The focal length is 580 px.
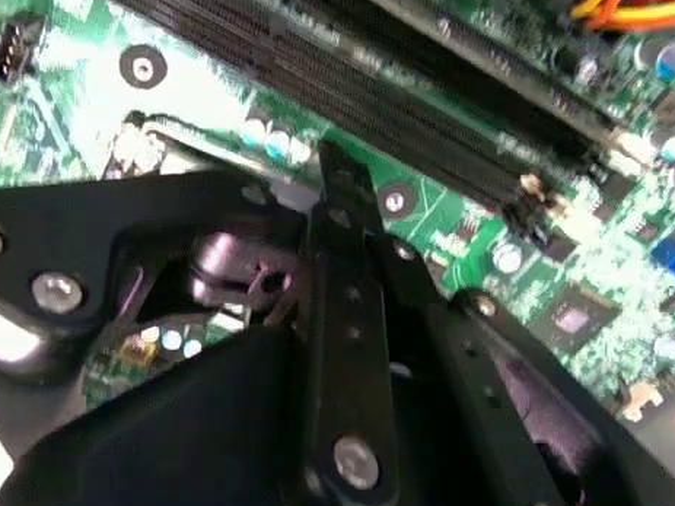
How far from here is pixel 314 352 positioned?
81 mm

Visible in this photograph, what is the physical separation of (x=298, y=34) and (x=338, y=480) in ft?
0.33

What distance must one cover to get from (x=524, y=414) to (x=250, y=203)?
0.07 meters

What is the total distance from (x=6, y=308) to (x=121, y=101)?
0.300ft

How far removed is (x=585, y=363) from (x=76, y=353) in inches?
6.81

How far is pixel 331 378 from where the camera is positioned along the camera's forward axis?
7.7cm

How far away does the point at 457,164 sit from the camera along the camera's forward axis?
151 mm

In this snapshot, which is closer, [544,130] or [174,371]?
[174,371]

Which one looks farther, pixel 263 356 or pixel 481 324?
pixel 481 324

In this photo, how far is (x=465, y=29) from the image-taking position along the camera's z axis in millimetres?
126

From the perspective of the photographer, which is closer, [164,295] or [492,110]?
[164,295]

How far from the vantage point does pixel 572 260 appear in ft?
0.57

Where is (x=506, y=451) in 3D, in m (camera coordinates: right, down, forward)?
(0.022, 0.026, 0.080)

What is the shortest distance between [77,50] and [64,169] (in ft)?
0.11

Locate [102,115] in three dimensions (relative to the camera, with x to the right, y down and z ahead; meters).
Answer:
(-0.061, -0.035, 0.143)

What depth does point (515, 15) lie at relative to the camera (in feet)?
0.44

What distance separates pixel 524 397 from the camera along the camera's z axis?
0.11m

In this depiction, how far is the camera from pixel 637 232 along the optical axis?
0.17m

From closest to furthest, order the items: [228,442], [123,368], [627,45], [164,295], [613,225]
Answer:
1. [228,442]
2. [164,295]
3. [627,45]
4. [613,225]
5. [123,368]

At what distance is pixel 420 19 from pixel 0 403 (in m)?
0.10

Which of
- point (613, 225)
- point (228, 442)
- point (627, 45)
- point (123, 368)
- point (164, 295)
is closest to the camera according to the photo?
point (228, 442)

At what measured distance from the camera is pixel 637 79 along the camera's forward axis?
0.14 metres

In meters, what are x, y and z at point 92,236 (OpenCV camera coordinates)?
(-0.035, -0.002, 0.080)
